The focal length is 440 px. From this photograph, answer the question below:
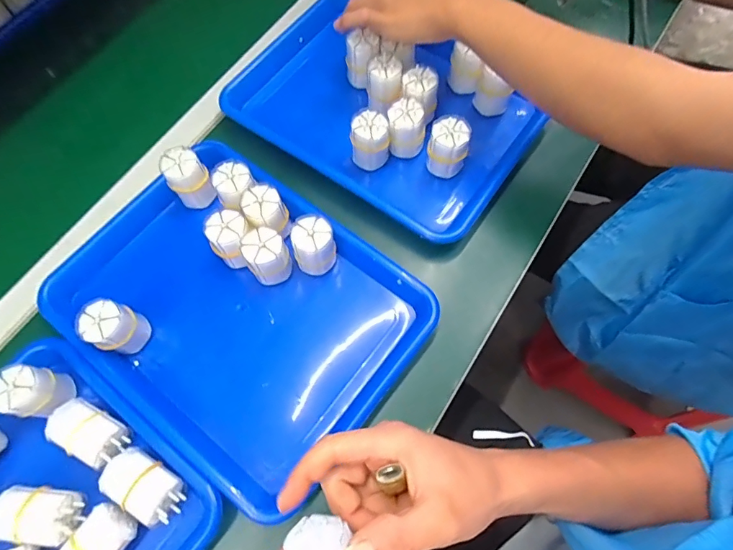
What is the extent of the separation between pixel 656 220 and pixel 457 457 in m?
0.49

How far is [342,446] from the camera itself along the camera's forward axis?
0.27 metres

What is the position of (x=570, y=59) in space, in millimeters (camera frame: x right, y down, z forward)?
(162, -171, 350)

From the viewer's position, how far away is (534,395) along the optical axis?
1.10 metres

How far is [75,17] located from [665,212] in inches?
34.96

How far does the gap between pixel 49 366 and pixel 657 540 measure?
0.51 metres

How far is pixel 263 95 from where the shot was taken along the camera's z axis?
20.70 inches

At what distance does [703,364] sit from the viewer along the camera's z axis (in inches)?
25.93

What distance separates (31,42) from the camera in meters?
0.65

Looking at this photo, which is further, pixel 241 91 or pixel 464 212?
pixel 241 91

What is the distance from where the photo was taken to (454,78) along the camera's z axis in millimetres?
527

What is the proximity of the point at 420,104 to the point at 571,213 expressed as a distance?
0.41 metres

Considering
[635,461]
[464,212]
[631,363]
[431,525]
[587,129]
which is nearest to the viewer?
[431,525]

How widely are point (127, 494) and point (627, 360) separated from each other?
738 millimetres

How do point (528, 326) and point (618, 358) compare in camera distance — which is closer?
point (618, 358)

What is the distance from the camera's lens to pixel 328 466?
27.1 centimetres

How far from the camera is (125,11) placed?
694 millimetres

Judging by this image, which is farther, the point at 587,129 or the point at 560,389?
the point at 560,389

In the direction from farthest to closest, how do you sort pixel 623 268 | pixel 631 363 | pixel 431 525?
pixel 631 363
pixel 623 268
pixel 431 525

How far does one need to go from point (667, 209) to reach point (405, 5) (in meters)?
0.43

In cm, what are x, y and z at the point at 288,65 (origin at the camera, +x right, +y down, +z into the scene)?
(-9.6, -25.7, 54.1)

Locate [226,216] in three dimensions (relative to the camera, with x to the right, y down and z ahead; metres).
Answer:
(-0.133, -0.056, 0.417)

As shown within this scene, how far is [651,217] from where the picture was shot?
588mm
